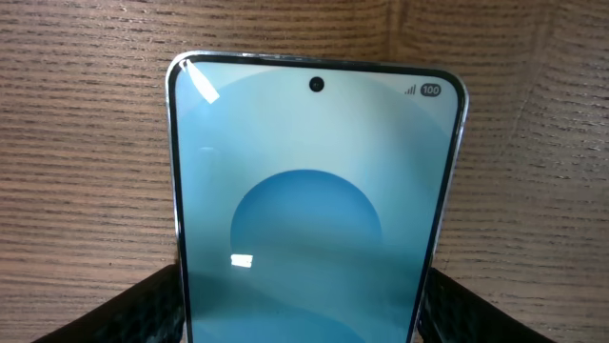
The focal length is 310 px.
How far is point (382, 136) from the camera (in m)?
0.072
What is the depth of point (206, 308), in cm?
8.8
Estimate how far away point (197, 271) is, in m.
0.084
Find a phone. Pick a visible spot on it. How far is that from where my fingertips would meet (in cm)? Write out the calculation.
Where the fingertips would meet: pixel (301, 281), depth: about 9.5 cm
Phone: pixel (314, 139), depth: about 7.2 cm
Forward = object depth - fingertip depth = 7.2 - 9.5 = -2.3 cm
Right of the fingertips: about 0.3 cm
Down from the fingertips: about -4.1 cm
Distance = sqrt(forward^2 + right^2 + down^2) = sqrt((-2.3)^2 + 0.3^2 + (-4.1)^2) = 4.7 cm
